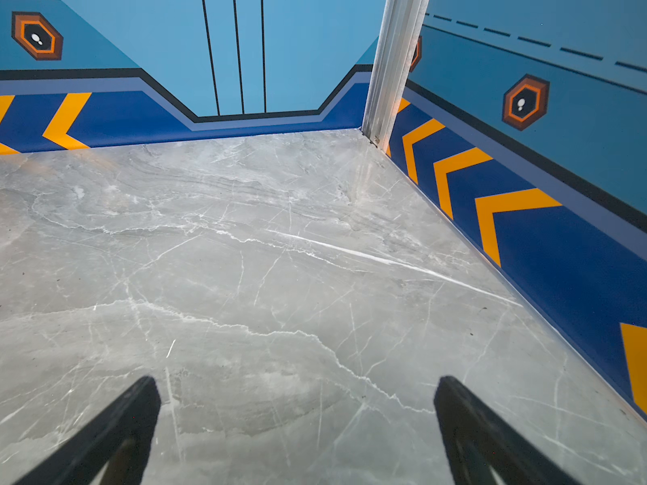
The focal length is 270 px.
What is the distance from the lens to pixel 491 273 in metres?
0.266

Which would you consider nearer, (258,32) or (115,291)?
(115,291)

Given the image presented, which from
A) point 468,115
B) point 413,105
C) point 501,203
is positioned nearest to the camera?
point 501,203

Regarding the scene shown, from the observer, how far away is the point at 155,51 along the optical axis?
326 mm

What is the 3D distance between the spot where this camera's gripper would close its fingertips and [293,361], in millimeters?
96

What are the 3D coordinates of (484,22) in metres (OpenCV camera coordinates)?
(0.175, -0.227, 0.308)

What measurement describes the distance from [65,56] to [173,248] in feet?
0.927

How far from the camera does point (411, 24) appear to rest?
385 mm

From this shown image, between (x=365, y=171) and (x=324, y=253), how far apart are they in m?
0.157

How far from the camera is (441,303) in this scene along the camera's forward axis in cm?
23.6

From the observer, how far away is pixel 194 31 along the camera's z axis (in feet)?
1.081

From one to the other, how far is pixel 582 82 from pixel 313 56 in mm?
312

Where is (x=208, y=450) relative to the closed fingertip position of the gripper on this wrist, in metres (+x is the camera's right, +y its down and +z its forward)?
(-0.055, 0.059, 0.053)

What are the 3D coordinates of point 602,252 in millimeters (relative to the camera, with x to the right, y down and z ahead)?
(232, 8, 250)

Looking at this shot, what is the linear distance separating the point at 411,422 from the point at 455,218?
279 mm

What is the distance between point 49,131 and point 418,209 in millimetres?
490

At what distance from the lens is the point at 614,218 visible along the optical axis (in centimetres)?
24.0

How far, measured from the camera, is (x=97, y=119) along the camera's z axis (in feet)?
1.135

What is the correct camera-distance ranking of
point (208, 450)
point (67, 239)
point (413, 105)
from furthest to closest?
point (413, 105), point (67, 239), point (208, 450)

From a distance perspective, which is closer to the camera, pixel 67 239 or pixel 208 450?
pixel 208 450

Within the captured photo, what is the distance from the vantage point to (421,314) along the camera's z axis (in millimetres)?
226

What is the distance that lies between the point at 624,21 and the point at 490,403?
275 millimetres

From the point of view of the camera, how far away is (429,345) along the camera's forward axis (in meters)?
0.209

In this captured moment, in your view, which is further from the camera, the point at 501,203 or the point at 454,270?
the point at 501,203

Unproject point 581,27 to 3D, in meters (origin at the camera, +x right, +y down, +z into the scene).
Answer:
(0.210, -0.166, 0.238)

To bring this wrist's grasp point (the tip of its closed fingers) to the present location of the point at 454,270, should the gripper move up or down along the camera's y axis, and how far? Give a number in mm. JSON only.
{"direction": "up", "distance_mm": 24}

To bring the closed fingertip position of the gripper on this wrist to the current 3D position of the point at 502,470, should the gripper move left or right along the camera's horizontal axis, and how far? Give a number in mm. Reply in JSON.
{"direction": "right", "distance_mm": 52}
